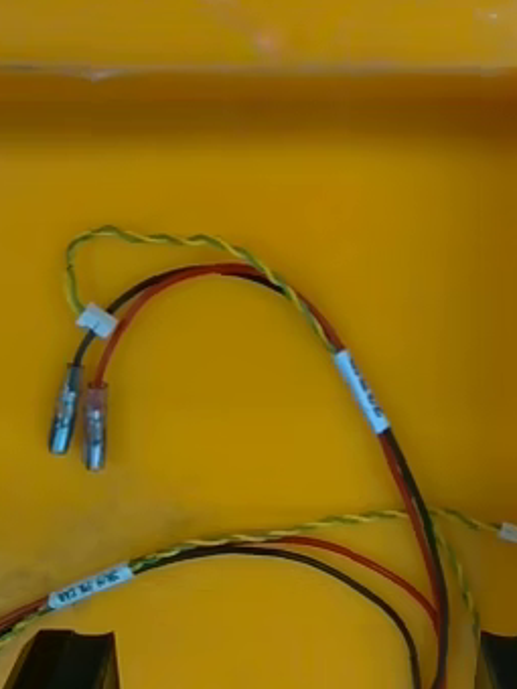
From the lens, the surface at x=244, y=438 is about 210 millimetres away.
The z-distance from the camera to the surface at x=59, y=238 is 194 millimetres.
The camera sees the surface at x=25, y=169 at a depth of 189 millimetres.
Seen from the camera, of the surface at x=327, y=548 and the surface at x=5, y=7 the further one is the surface at x=327, y=548.
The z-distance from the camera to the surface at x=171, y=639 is 227 millimetres.
